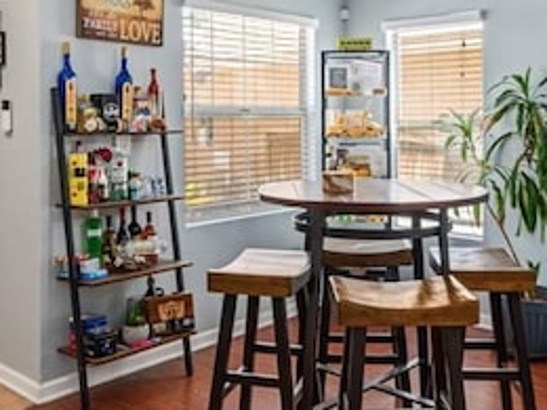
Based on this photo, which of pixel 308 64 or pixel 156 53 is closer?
pixel 156 53

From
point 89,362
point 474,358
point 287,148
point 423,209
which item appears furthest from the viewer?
point 287,148

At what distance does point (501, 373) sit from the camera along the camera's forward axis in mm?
2456

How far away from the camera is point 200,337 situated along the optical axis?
13.1ft

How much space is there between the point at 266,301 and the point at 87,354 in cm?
146

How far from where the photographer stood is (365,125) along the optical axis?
285cm

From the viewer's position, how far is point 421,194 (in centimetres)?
245

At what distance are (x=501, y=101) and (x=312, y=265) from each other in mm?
2124

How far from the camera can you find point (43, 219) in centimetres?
322

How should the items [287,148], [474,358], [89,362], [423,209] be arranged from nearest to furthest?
1. [423,209]
2. [89,362]
3. [474,358]
4. [287,148]

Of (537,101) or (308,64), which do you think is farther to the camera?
(308,64)

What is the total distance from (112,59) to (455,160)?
2.26 m

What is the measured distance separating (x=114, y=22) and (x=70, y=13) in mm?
238

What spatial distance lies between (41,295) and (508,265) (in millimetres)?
2126

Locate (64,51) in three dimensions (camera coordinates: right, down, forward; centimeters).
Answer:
(-99, -74, 318)

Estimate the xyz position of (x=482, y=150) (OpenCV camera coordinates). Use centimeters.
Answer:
(131, -35, 413)

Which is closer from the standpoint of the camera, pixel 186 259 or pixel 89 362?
pixel 89 362

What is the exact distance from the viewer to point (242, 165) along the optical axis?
426 centimetres

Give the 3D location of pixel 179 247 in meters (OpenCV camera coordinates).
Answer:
(-0.51, 0.22, 3.74)

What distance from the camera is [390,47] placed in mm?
4614

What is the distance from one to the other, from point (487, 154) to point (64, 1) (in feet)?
8.24

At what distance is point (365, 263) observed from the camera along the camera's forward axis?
283 centimetres

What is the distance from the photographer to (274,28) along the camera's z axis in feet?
14.4
